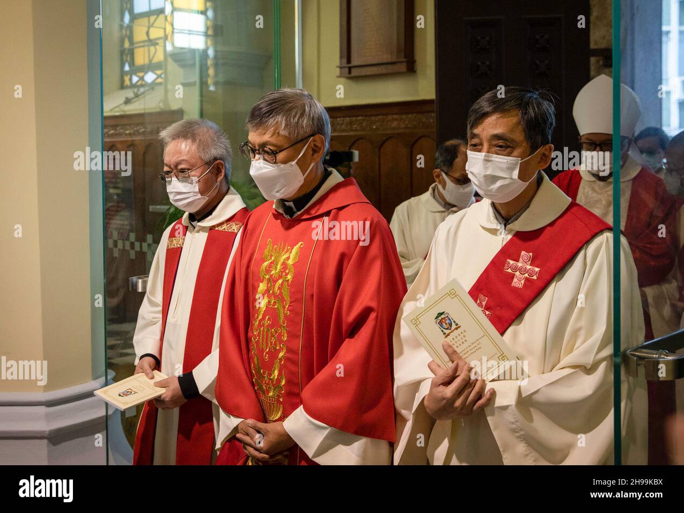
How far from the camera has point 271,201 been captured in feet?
7.76

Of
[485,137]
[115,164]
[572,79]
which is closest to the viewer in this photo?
[485,137]

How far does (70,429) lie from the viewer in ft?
11.4

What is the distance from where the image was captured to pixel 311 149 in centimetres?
215

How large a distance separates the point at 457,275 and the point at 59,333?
96.8 inches

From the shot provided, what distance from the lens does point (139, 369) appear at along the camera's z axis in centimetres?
259

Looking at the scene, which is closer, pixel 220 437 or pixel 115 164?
pixel 220 437

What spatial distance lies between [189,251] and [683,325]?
1795mm

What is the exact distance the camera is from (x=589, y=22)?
15.7 feet

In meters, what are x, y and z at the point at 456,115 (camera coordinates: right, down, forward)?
(0.77, -0.96, 4.63)

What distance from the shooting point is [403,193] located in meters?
5.28

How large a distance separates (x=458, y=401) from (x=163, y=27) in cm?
237

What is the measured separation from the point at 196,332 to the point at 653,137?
5.63 ft

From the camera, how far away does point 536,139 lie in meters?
1.84

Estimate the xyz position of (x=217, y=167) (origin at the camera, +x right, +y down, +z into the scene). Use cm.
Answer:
(-48, -34, 261)

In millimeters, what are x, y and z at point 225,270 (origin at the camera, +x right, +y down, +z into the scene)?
(-443, 52, 2601)

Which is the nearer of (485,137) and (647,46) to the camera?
(647,46)

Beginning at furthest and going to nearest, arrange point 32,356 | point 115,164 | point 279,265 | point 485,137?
point 32,356 → point 115,164 → point 279,265 → point 485,137

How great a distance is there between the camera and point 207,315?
2.58 meters

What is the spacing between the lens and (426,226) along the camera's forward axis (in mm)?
3763

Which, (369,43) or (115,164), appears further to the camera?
(369,43)

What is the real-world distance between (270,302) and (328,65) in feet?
10.9

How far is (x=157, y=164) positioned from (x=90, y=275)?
0.90m
